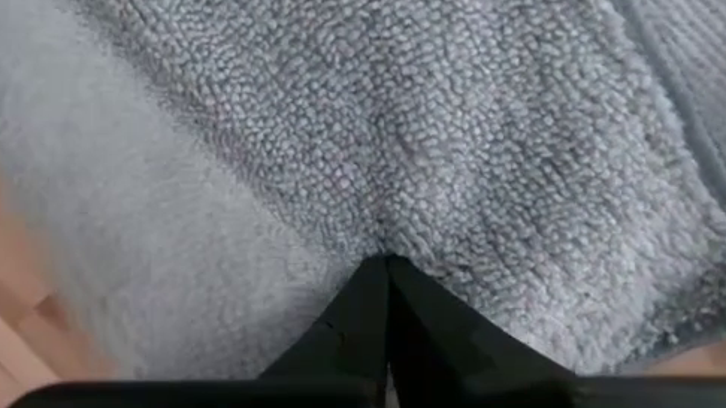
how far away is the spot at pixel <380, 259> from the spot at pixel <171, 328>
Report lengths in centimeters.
5.3 centimeters
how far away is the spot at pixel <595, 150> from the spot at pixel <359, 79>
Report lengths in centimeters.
5.0 centimeters
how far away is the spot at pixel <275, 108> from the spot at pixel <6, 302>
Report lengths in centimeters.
8.4 centimeters
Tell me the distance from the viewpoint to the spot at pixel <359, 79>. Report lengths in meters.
0.099 meters
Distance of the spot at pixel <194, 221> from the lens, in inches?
4.2 inches
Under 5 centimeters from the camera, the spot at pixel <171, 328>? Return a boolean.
false
